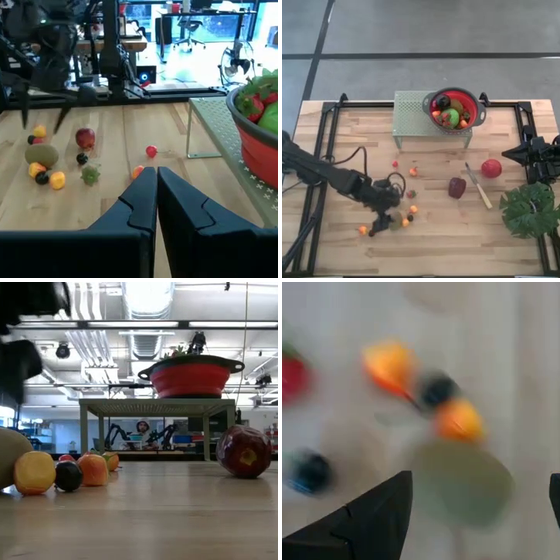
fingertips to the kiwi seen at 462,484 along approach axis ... 3.0 cm
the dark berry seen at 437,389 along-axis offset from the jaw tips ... 8.0 cm
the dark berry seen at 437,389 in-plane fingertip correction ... 2.4 cm to the left / 2.3 cm up
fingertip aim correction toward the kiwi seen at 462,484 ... 0.8 cm to the left / 1.8 cm down
